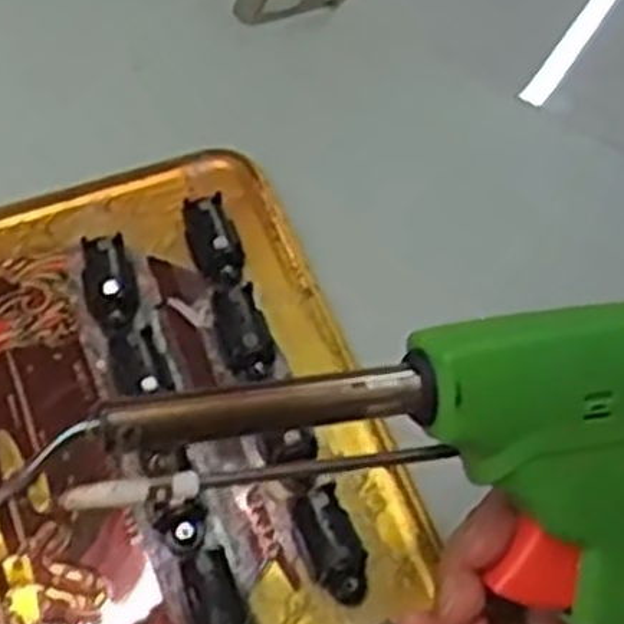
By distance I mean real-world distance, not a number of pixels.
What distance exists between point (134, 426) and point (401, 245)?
0.344 meters

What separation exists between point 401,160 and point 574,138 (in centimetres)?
9.6

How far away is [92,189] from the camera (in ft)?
1.365

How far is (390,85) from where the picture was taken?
1.641 feet

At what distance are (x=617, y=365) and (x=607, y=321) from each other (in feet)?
0.038

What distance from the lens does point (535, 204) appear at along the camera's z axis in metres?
0.522

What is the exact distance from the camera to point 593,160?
47.6cm

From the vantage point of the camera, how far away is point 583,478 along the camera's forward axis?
0.292 m

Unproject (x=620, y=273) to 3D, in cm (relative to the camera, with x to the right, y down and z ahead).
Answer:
(14.5, -1.8, 52.9)

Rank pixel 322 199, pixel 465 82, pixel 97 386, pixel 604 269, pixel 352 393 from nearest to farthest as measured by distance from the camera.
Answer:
1. pixel 352 393
2. pixel 97 386
3. pixel 465 82
4. pixel 604 269
5. pixel 322 199

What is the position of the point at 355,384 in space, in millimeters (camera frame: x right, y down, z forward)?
(11, 18, 278)

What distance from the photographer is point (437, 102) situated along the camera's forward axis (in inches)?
19.52

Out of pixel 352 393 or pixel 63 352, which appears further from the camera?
pixel 63 352

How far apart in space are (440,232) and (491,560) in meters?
0.285

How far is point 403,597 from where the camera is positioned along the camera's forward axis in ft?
1.140

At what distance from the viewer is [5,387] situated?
0.373 meters

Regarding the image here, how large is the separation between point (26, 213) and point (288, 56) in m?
0.161

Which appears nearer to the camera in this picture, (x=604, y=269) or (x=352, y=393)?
(x=352, y=393)

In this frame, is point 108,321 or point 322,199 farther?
point 322,199

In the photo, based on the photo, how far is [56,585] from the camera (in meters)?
0.342

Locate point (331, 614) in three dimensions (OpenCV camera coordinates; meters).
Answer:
(0.006, 0.090, 0.341)

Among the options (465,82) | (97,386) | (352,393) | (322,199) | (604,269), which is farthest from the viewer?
(322,199)

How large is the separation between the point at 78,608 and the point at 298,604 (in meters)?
0.065
